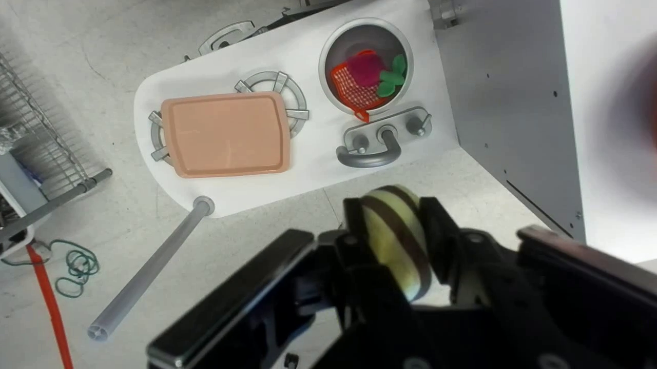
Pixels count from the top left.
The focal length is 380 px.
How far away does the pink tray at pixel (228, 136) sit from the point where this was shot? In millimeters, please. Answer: approximately 686 millimeters
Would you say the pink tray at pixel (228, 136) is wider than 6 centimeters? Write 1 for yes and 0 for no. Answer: 1
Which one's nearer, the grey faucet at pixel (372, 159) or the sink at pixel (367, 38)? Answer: the grey faucet
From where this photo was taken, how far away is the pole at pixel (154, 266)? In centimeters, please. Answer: approximately 56.6 centimeters
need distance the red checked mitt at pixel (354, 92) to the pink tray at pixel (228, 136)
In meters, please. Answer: approximately 0.243 meters
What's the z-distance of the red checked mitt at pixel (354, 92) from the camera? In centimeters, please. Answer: approximately 68.0 centimeters
